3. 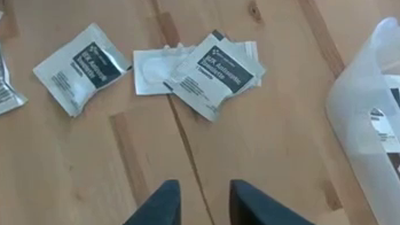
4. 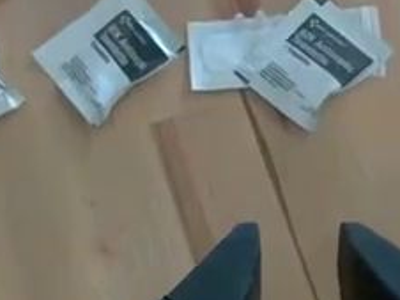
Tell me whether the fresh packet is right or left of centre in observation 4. Left.
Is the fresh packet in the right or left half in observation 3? Left.
